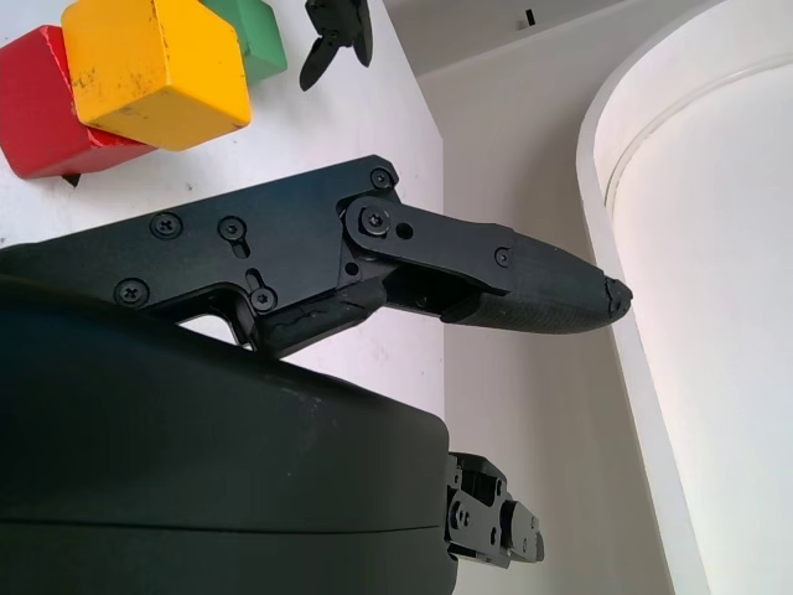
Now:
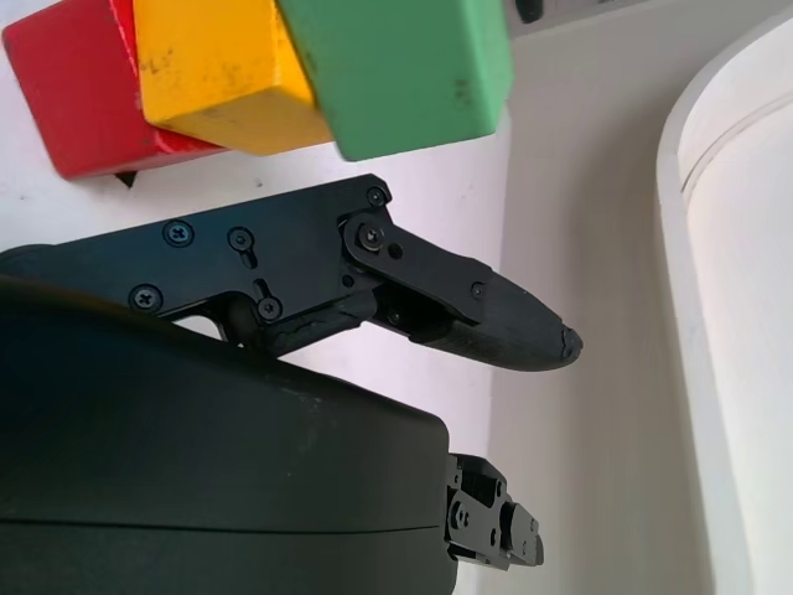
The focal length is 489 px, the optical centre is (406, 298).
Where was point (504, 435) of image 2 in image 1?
[468, 430]
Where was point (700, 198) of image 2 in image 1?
[624, 194]
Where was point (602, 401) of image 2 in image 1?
[555, 386]
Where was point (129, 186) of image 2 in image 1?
[74, 185]
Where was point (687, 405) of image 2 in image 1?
[624, 376]
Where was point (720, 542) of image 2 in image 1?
[663, 493]
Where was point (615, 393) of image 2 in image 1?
[566, 378]
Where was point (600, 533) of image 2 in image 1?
[564, 509]
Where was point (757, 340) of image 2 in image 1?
[686, 313]
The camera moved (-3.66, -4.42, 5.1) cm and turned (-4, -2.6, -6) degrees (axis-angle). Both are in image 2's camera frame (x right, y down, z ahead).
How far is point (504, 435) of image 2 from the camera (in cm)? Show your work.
Match in image 1: (468, 430)
Lens distortion: small
Without the rotation = (468, 430) rotated by (4, 2.6, 6) degrees = (477, 402)
Disparity in y = 402 - 435 = -33 px
Pixels from centre = 402 - 298 = 104 px
Depth = (focal length * move down - pixels from centre * move ahead) / disparity = (489 * (-4.42) - 104 * 5.1) / (-33) = (-2161.38 - 530.4) / (-33) = -2691.78 / (-33) = 81.6 cm
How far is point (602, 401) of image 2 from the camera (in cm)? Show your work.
Match in image 1: (555, 386)
Lens distortion: small
Without the rotation = (555, 386) rotated by (4, 2.6, 6) degrees = (569, 368)
Disparity in x = 569 - 602 = -33 px
Pixels from centre = 569 - 406 = 163 px
Depth = (focal length * move right - pixels from centre * move ahead) / disparity = (489 * (-3.66) - 163 * 5.1) / (-33) = (-1789.74 - 831.3) / (-33) = -2621.04 / (-33) = 79.4 cm
